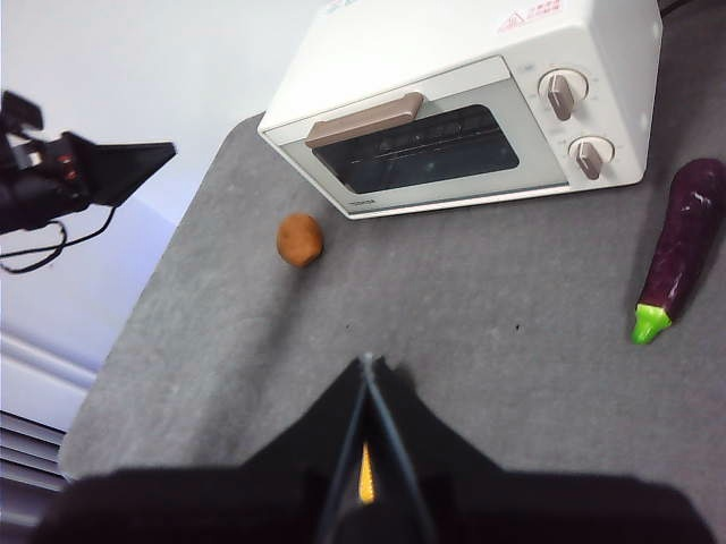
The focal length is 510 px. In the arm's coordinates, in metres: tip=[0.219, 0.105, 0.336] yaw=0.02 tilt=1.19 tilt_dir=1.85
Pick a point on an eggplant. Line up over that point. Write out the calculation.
Eggplant: pixel (697, 201)
Spot straight below the gripper: below the image
Offset right in the image ≈ 0.142 m
Offset up in the image ≈ 0.247 m
Image right, in the arm's axes = (cos(yaw), sin(yaw)) = (cos(0.02), sin(0.02)) = (1.000, 0.020)
Image up, in the arm's axes = (-sin(yaw), cos(yaw)) = (-0.020, 1.000)
Move = offset right * image right + offset up * image up = 0.142 * (1.000, 0.020) + 0.247 * (-0.020, 1.000) = (0.137, 0.250) m
Goal = tip + move = (0.219, 0.105) + (0.137, 0.250) = (0.356, 0.355) m
Distance to move = sqrt(0.137^2 + 0.250^2) = 0.285 m
Lined up already (within 0.02 m)? 0.285 >= 0.02, so no
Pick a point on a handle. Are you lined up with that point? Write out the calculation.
Handle: pixel (399, 112)
Spot straight below the gripper: below the image
Offset right in the image ≈ -0.045 m
Offset up in the image ≈ 0.335 m
Image right, in the arm's axes = (cos(yaw), sin(yaw)) = (cos(0.02), sin(0.02)) = (1.000, 0.020)
Image up, in the arm's axes = (-sin(yaw), cos(yaw)) = (-0.020, 1.000)
Move = offset right * image right + offset up * image up = -0.045 * (1.000, 0.020) + 0.335 * (-0.020, 1.000) = (-0.052, 0.334) m
Goal = tip + move = (0.219, 0.105) + (-0.052, 0.334) = (0.167, 0.439) m
Distance to move = sqrt((-0.052)^2 + 0.334^2) = 0.338 m
Lined up (within 0.02 m)? 0.338 >= 0.02, so no
